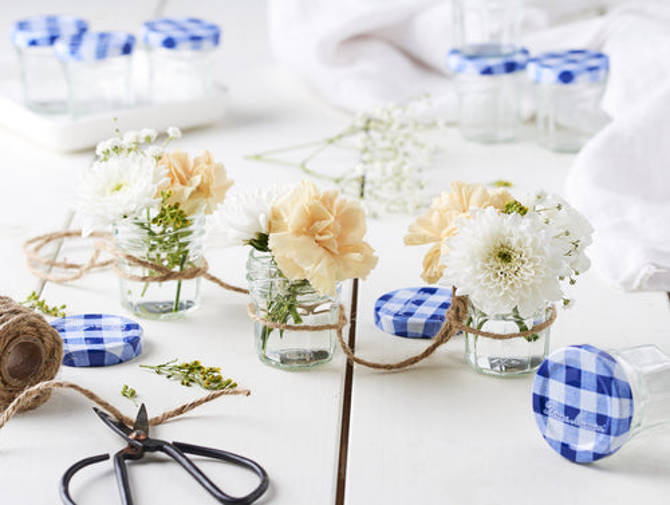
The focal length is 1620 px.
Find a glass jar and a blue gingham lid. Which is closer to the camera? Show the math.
Glass jar: at (292, 312), depth: about 72.1 cm
Blue gingham lid: at (583, 403), depth: about 64.6 cm
Compare the depths: 64.6 < 72.1
Answer: blue gingham lid
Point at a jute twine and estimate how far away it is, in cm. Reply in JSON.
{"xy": [98, 263], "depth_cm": 85.6}
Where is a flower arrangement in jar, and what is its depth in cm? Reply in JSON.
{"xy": [503, 267], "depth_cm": 67.7}
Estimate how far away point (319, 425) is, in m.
0.69
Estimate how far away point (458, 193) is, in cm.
71.4
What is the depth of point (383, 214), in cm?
93.2
